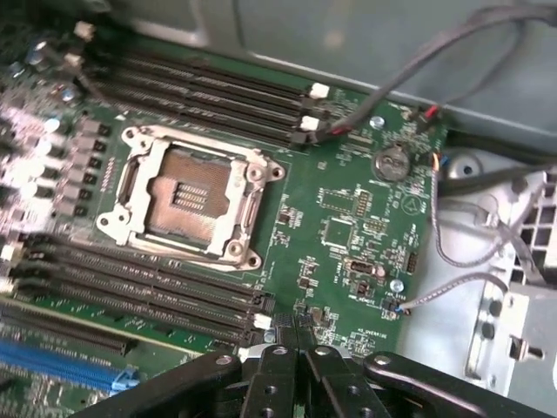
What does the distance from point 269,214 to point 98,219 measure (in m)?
0.105

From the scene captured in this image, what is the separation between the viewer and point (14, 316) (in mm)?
201

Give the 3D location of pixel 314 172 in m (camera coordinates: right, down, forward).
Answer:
(0.023, -0.025, 0.212)

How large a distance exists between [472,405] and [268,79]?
0.194 m

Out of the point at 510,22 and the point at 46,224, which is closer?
the point at 510,22

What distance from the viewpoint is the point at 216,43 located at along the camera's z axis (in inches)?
8.18

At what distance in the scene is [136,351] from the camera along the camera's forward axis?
20.6 centimetres

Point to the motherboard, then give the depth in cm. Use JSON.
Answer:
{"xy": [348, 210], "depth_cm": 21.1}

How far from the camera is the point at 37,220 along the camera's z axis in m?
0.210

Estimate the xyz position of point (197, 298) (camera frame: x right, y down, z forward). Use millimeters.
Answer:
(-47, 50, 203)

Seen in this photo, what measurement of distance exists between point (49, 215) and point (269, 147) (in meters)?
0.143

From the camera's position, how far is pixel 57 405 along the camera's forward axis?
20.4 cm

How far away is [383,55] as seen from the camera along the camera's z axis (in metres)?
0.178

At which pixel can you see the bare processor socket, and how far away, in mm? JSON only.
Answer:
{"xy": [187, 192], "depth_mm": 210}

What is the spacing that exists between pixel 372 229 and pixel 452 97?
9.0 cm

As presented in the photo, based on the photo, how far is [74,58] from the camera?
19.7cm

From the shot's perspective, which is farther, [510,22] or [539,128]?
[539,128]

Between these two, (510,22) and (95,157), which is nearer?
(510,22)

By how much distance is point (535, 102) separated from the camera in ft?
0.595
